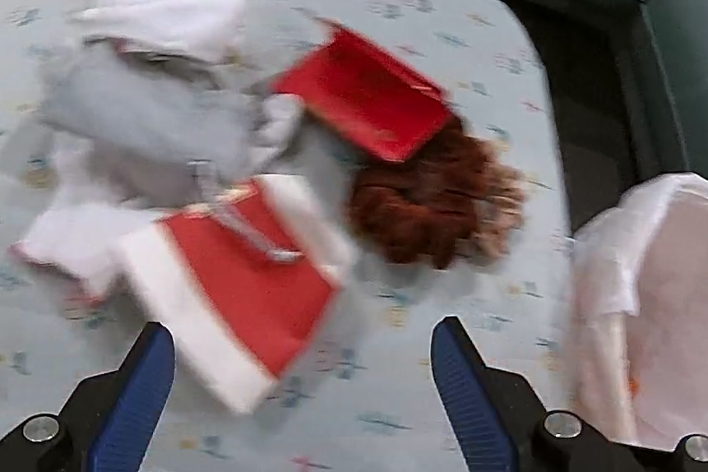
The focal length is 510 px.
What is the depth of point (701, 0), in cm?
60.4
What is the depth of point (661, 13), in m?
0.65
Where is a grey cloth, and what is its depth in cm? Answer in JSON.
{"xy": [158, 118], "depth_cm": 22.8}
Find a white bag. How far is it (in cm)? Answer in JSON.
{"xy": [678, 307], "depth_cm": 37.4}
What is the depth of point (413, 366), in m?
0.24
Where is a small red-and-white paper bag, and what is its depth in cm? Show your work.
Position in the image: (240, 311)
Opposite edges: (195, 206), (303, 351)
Size in the image = √((303 − 195)² + (351 − 206)²) = 181 px
Physical size ≈ 7.6 cm
Distance from the camera = focal length × physical size ÷ size in the image = 510 × 7.6 ÷ 181 = 21.4 cm
